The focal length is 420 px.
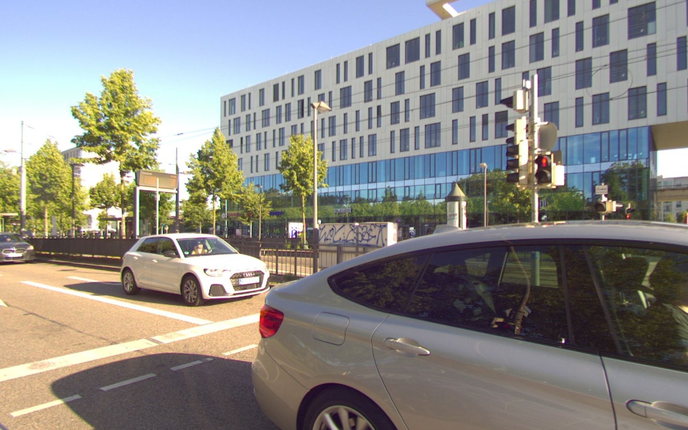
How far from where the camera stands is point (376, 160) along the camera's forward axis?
2111 inches

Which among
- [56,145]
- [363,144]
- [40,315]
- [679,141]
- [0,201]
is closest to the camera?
[40,315]

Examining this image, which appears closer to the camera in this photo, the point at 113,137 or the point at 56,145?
the point at 113,137

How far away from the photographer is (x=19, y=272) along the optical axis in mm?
16752

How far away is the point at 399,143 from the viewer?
170 feet

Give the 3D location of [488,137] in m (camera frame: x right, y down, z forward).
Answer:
(15.23, -7.87, 44.88)

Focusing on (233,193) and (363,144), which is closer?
(233,193)

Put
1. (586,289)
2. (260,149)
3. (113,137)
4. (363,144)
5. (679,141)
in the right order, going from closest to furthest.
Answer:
(586,289), (113,137), (679,141), (363,144), (260,149)

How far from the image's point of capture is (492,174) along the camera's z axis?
146ft

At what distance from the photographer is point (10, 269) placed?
1846cm

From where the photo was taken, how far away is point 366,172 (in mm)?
54359

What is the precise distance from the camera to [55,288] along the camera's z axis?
11.7m

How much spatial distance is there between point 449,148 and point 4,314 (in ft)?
147

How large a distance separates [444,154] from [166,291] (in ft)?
141

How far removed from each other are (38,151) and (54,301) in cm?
1949

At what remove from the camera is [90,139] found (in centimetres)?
1769

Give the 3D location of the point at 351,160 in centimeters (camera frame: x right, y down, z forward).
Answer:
(100, -713, 5651)

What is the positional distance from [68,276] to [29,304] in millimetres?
6841

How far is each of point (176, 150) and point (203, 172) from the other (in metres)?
5.53

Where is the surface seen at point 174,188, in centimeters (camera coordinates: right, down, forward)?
(-715, -108, 1765)

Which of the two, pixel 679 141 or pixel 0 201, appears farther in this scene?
pixel 679 141

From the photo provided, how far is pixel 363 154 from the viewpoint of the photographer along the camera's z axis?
5491 cm

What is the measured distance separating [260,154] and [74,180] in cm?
4349
